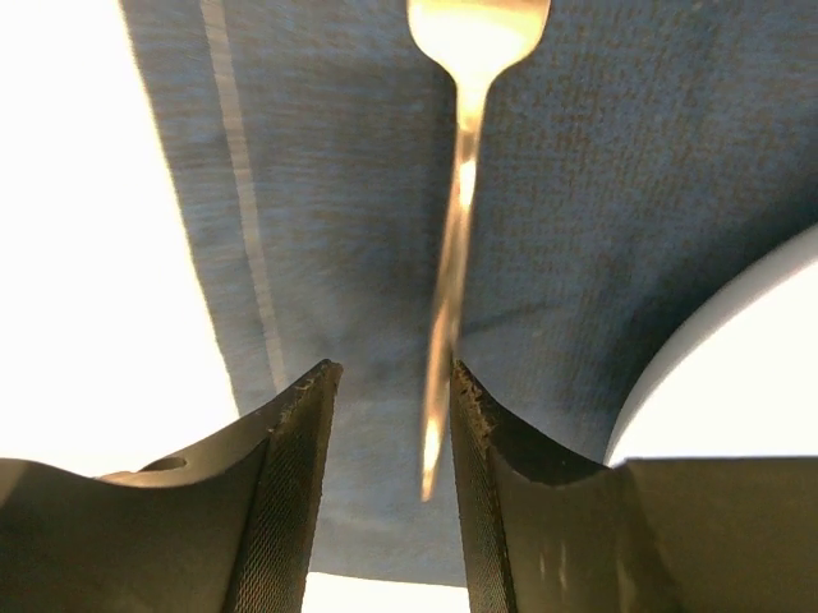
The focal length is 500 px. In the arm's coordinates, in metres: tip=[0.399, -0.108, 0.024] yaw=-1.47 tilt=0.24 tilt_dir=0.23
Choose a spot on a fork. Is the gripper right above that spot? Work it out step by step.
Fork: pixel (476, 38)
Spot straight below the gripper: (390, 345)
Offset right in the image ~ 0.019 m
Offset up in the image ~ 0.088 m
Image right, in the arm's axes = (cos(yaw), sin(yaw)) = (cos(-1.47), sin(-1.47)) = (0.101, -0.995)
Image up, in the arm's axes = (-sin(yaw), cos(yaw)) = (0.995, 0.101)
Move = offset right * image right + offset up * image up = 0.019 * (0.101, -0.995) + 0.088 * (0.995, 0.101) = (0.089, -0.010) m
Goal = tip + move = (0.399, -0.108) + (0.089, -0.010) = (0.488, -0.118) m
Distance to move = sqrt(0.089**2 + (-0.010)**2) = 0.090 m
Lined up (within 0.02 m)? 0.090 >= 0.02, so no
